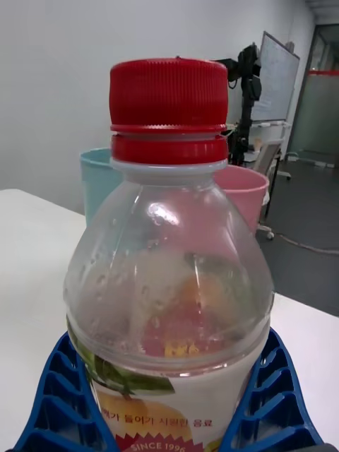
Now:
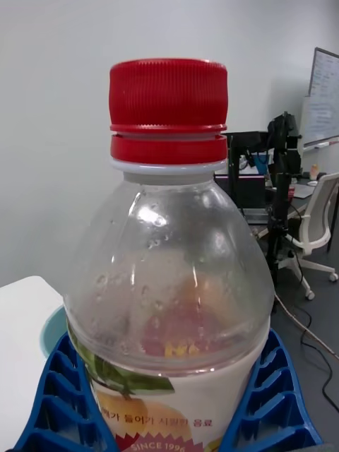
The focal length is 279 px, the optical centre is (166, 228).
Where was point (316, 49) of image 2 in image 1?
[265, 33]
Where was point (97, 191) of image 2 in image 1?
[62, 134]
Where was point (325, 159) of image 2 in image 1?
[266, 140]
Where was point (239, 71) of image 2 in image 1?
[198, 40]
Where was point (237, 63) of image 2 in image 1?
[197, 32]
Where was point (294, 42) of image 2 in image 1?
[247, 23]
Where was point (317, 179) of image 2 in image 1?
[260, 150]
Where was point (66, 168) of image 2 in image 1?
[31, 104]
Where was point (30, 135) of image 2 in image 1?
out of view
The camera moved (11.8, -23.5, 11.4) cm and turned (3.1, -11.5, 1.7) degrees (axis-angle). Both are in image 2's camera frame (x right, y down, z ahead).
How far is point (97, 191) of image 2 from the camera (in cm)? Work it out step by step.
Match in image 1: (62, 134)
Lens distortion: small
With the camera's turn undone = (62, 134) rotated by (-3.1, 11.5, -1.7) degrees = (121, 157)
Shift in y = 157 - 191 = -34 px
Pixels from centre = 157 - 228 = -71 px
Depth = (focal length * move down - pixels from centre * move ahead) / shift = (279 * (-23.5) - (-71) * 11.4) / (-34) = (-6556.5 - (-809.4)) / (-34) = -5747.1 / (-34) = 169.0 cm
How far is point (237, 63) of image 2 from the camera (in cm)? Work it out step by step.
Match in image 1: (197, 32)
Lens distortion: too large to triangulate
Depth: about 227.6 cm
